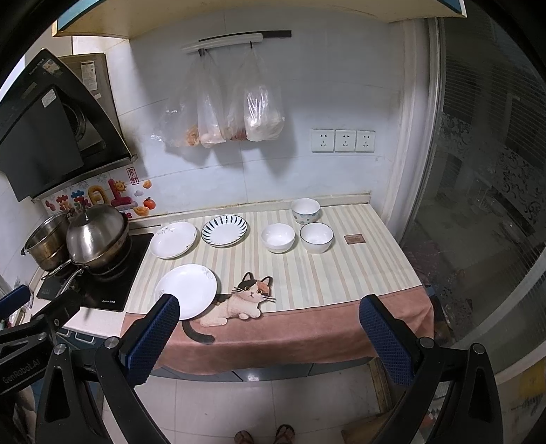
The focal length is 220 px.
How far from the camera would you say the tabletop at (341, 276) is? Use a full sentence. Along the camera's viewing axis, the tabletop at (341, 276) is 25.3 inches out.
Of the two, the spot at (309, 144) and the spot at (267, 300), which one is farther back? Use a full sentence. Checking the spot at (309, 144) against the spot at (267, 300), the farther from the camera turns out to be the spot at (309, 144).
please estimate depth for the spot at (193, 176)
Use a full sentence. The distance between the camera and the spot at (193, 176) comes out to 32.0 inches.
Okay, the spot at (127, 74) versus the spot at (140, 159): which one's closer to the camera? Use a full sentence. Of the spot at (127, 74) and the spot at (140, 159), the camera is closer to the spot at (127, 74).
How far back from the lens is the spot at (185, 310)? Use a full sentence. The picture puts the spot at (185, 310) at a depth of 22.3 inches.
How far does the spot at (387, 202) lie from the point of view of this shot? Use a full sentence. By my estimate, the spot at (387, 202) is 33.4 inches from the camera.
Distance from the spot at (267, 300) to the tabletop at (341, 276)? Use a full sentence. The estimated distance from the spot at (267, 300) to the tabletop at (341, 276) is 9.5 inches.
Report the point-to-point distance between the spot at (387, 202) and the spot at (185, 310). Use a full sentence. The actual distance between the spot at (387, 202) and the spot at (185, 310) is close to 34.7 inches.
